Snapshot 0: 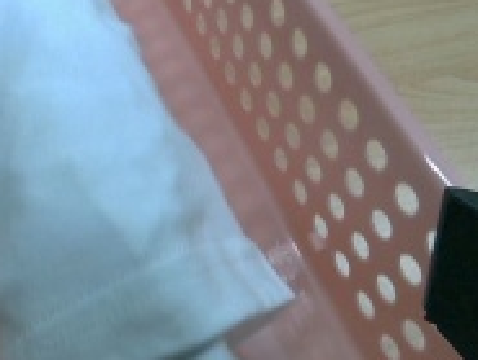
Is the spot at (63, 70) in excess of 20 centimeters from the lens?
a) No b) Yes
a)
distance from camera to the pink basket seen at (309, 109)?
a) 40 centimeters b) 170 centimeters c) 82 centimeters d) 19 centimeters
d)
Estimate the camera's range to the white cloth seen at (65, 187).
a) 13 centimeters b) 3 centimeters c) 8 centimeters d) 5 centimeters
a)
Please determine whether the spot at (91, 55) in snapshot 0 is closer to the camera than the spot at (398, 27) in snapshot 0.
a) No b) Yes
b)
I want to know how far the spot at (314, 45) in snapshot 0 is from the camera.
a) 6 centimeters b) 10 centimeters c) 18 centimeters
c)
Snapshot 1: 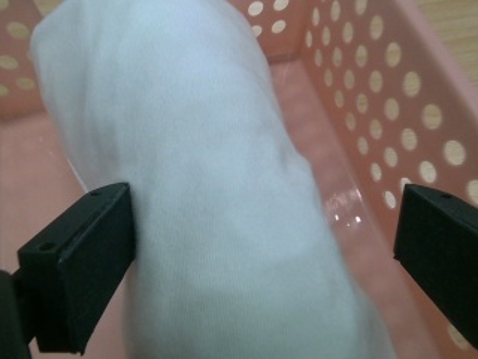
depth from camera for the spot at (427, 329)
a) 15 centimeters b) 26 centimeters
a)
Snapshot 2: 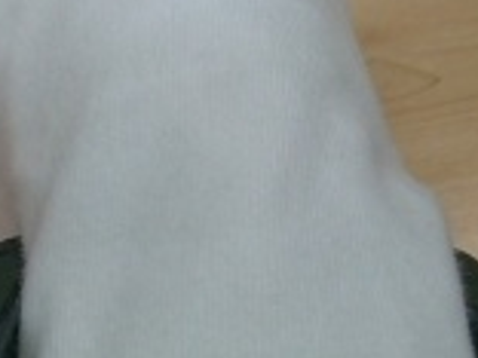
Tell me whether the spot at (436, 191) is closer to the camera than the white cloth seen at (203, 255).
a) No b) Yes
a)
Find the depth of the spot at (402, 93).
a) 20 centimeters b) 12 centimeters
a)
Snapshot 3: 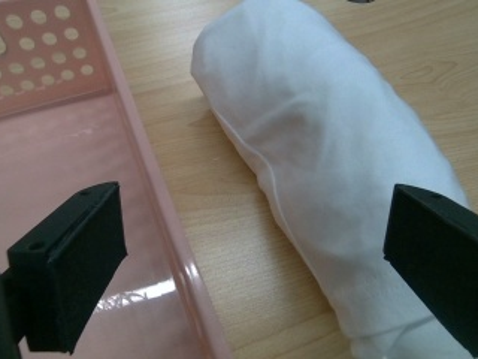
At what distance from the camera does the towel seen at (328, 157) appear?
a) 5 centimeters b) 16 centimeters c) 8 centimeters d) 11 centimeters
b)
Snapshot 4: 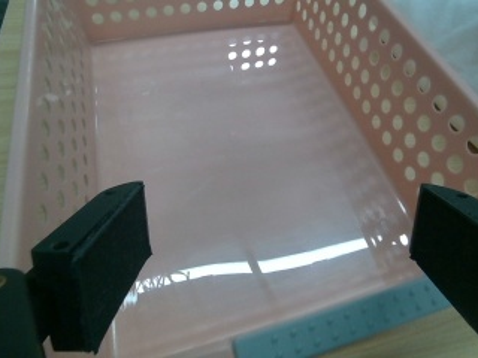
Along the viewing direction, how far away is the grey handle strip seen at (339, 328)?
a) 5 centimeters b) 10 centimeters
b)
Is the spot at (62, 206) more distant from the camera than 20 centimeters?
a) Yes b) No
b)
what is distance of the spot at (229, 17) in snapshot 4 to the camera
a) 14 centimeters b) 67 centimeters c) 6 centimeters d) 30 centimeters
d)
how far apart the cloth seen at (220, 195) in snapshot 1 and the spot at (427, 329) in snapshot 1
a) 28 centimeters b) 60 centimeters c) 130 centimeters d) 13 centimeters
d)
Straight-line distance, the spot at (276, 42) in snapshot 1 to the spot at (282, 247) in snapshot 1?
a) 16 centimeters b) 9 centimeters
a)
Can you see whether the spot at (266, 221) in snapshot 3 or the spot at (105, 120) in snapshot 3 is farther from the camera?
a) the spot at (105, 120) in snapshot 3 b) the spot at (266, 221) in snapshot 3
a)
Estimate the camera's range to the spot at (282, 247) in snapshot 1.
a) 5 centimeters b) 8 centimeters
b)
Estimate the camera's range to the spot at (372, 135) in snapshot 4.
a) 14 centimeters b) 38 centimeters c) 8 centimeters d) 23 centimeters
d)
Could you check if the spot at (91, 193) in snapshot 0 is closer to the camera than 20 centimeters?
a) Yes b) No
a)
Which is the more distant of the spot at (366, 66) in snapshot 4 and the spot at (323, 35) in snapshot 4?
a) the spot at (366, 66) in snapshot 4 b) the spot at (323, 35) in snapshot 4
b)
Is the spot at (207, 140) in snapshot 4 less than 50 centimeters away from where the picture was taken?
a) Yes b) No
a)
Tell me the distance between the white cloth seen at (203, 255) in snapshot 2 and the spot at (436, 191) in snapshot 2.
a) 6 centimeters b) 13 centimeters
b)
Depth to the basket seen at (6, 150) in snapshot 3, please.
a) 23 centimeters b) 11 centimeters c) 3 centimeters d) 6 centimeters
a)
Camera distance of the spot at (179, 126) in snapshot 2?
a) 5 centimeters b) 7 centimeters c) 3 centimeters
b)
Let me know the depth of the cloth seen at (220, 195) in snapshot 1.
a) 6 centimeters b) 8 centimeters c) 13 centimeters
b)
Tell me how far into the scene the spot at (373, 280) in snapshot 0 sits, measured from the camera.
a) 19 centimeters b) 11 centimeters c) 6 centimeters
a)
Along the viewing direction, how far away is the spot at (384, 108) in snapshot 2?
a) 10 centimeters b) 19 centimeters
b)
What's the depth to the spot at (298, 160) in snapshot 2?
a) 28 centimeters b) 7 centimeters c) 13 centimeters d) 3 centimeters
b)
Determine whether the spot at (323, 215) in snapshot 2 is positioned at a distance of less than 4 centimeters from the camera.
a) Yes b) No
b)
